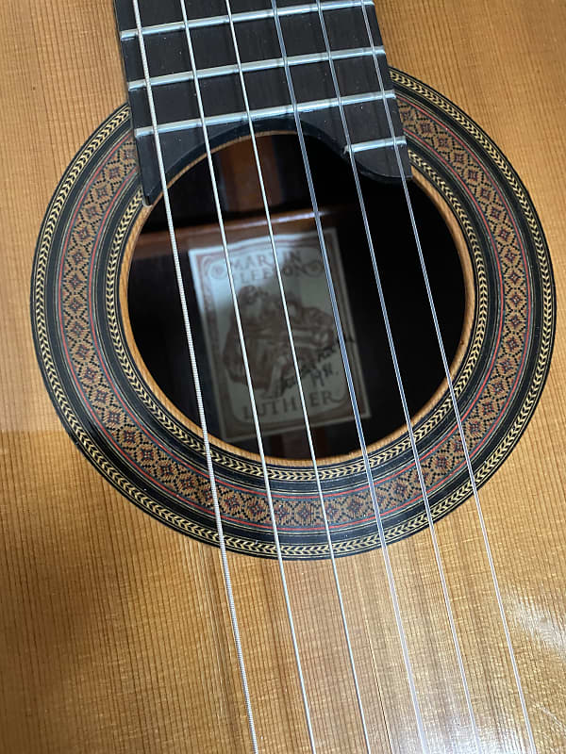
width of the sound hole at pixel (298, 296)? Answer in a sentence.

A grasp on the sound hole at pixel (298, 296) requires a jaw opening of about 8.4 cm.

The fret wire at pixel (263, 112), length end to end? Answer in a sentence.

Along its longest axis, the fret wire at pixel (263, 112) measures 5.5 cm.

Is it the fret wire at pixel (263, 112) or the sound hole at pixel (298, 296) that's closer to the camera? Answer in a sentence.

Comparing how far the fret wire at pixel (263, 112) and the sound hole at pixel (298, 296) are from the camera, the nearer is the fret wire.

